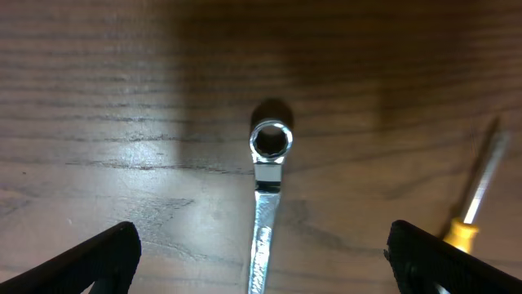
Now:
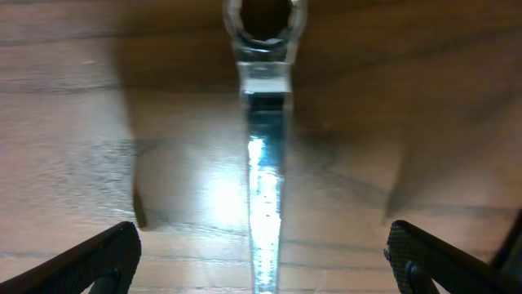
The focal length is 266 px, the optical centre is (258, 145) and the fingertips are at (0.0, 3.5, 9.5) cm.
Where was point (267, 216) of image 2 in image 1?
[261, 253]
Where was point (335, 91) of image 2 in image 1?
[307, 177]
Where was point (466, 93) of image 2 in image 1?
[387, 181]
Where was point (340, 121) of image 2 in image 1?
[310, 194]
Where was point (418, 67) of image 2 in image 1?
[357, 166]
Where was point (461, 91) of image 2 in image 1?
[383, 180]
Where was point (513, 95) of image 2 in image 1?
[415, 184]
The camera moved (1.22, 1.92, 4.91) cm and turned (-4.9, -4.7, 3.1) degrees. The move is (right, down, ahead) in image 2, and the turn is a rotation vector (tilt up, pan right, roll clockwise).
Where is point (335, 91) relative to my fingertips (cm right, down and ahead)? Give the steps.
Same point in image 1: (307, 177)
Lens distortion: small
Corrected for the turn = (307, 177) rotated by (4.9, 4.7, -3.1) degrees = (331, 151)
Disparity in y = 151 - 91 = 60 px
Pixels from centre = 151 - 145 = 6 px
Depth = (focal length * move down - pixels from centre * move ahead) / disparity = (266 * 1.92 - 6 * 4.91) / 60 = (510.72 - 29.46) / 60 = 481.26 / 60 = 8.0 cm
Right of the camera = (x - centre x) * depth / focal length = (335 - 258) * 8.0 / 266 = 2.3 cm
Down from the camera = (y - centre y) * depth / focal length = (91 - 145) * 8.0 / 266 = -1.6 cm
From the fingertips = (right, down, depth) - fingertips = (2.3, -1.6, 8.0) - (0.0, 3.5, 9.5) = (2.3, -5.1, -1.5) cm
Between the fingers? no
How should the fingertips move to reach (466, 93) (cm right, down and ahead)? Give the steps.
Same point in image 1: (387, 181)
Lens distortion: small
Corrected for the turn = (387, 181) rotated by (4.9, 4.7, -3.1) degrees = (415, 151)
Disparity in y = 151 - 93 = 58 px
Pixels from centre = 151 - 145 = 6 px
Depth = (focal length * move down - pixels from centre * move ahead) / disparity = (266 * 1.92 - 6 * 4.91) / 58 = (510.72 - 29.46) / 58 = 481.26 / 58 = 8.3 cm
Right of the camera = (x - centre x) * depth / focal length = (466 - 258) * 8.3 / 266 = 6.5 cm
Down from the camera = (y - centre y) * depth / focal length = (93 - 145) * 8.3 / 266 = -1.6 cm
From the fingertips = (right, down, depth) - fingertips = (6.5, -1.6, 8.3) - (0.0, 3.5, 9.5) = (6.5, -5.1, -1.2) cm
Between the fingers? no
